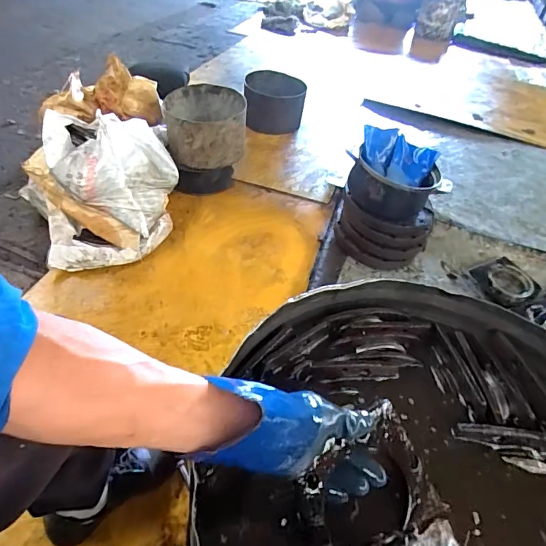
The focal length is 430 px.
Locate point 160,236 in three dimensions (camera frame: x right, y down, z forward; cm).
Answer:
(-34.3, -11.6, 126.5)

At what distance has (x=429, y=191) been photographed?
3.690 feet

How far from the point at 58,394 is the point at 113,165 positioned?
95.0 cm

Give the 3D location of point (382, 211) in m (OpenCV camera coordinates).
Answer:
(0.293, -0.172, 1.166)

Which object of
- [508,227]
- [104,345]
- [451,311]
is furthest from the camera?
[508,227]

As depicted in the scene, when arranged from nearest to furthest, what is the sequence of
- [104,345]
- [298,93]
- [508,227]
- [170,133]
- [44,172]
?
[104,345] → [44,172] → [170,133] → [508,227] → [298,93]

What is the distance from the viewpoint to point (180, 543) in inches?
31.21

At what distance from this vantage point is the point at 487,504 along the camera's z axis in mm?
547

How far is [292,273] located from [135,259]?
453 mm

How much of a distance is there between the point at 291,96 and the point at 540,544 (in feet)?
5.128

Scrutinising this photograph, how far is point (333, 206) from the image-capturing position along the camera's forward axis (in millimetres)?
1497

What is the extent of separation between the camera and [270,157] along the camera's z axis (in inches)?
65.35

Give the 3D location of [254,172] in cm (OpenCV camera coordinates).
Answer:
(-7.4, -39.5, 162.0)

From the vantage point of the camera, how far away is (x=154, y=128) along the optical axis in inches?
54.37

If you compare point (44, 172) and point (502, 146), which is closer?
point (44, 172)

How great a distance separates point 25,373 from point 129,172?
0.986 meters

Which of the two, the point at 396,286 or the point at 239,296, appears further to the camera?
the point at 239,296

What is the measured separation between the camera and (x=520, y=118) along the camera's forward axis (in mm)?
2126

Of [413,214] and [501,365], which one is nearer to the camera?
[501,365]

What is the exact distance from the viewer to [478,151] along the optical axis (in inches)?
73.91

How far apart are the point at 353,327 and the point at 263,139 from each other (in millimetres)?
1283

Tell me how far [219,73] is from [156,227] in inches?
50.88

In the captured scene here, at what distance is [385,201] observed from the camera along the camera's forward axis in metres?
1.151
